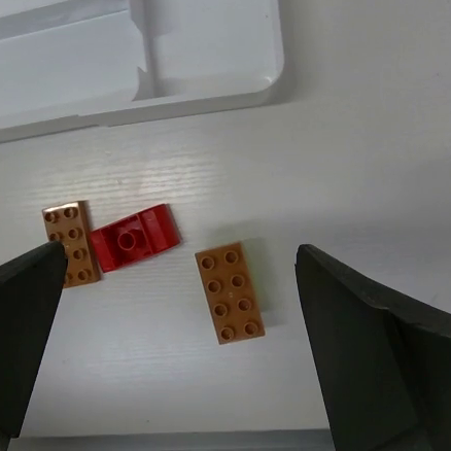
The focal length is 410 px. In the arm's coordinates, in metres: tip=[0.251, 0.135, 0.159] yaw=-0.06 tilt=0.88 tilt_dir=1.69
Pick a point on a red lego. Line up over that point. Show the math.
Red lego: at (145, 234)
Where the gripper would land: (231, 225)
Error right in the image ≈ -0.056 m
Error up in the image ≈ -0.005 m
Image right, in the arm's axes = (cos(yaw), sin(yaw)) = (cos(-0.06), sin(-0.06)) = (0.998, -0.060)
Image up, in the arm's axes = (-sin(yaw), cos(yaw)) = (0.060, 0.998)
Move = error right × image right + error up × image up = -0.056 × (0.998, -0.060) + (-0.005) × (0.060, 0.998) = (-0.056, -0.002) m
New position = tip + move = (0.251, 0.135) + (-0.056, -0.002) = (0.195, 0.133) m
Length of the move = √((-0.056)² + (-0.002)²) = 0.056 m
Lined up already (within 0.02 m)? 0.056 ≥ 0.02, so no
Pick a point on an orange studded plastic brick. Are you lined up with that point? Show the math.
Orange studded plastic brick: at (222, 266)
Where the gripper would land: (231, 225)
Error right in the image ≈ -0.001 m
Error up in the image ≈ -0.025 m
Image right, in the arm's axes = (cos(yaw), sin(yaw)) = (cos(-0.06), sin(-0.06)) = (0.998, -0.060)
Image up, in the arm's axes = (-sin(yaw), cos(yaw)) = (0.060, 0.998)
Move = error right × image right + error up × image up = -0.001 × (0.998, -0.060) + (-0.025) × (0.060, 0.998) = (-0.002, -0.025) m
New position = tip + move = (0.251, 0.135) + (-0.002, -0.025) = (0.249, 0.110) m
Length of the move = √((-0.002)² + (-0.025)²) = 0.025 m
Lined up (within 0.02 m)? 0.025 ≥ 0.02, so no
